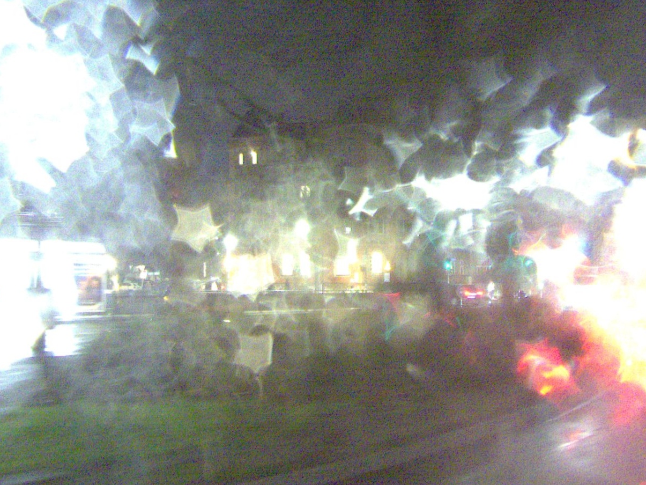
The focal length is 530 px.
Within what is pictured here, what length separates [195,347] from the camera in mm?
7427

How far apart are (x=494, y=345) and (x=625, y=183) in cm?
8455

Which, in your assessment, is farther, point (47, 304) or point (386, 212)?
point (386, 212)

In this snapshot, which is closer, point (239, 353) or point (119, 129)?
point (239, 353)

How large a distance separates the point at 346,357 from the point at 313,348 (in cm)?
48

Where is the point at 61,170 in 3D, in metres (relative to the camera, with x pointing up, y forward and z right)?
(5.58, 41.85, -21.19)

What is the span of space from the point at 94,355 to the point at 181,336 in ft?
6.05

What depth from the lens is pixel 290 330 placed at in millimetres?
8693

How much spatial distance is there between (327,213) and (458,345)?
158 ft

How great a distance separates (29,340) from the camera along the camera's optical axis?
36.5 feet

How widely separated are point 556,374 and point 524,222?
55.4ft

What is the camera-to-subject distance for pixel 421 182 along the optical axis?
421 inches

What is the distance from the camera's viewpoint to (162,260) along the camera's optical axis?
21.3ft

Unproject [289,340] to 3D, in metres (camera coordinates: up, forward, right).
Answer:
(-1.43, 7.91, -0.50)

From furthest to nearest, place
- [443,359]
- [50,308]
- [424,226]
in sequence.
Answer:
[50,308]
[424,226]
[443,359]

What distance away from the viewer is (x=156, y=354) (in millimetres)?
7331

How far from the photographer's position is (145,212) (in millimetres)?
44226

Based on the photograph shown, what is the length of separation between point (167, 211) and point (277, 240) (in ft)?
168

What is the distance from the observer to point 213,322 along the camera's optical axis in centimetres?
890

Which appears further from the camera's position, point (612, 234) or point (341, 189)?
point (341, 189)

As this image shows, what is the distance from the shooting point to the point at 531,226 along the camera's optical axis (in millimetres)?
23812

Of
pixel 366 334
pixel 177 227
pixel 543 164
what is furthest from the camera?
pixel 543 164

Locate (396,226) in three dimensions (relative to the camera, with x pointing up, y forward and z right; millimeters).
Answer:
(1583, 56513, 7680)
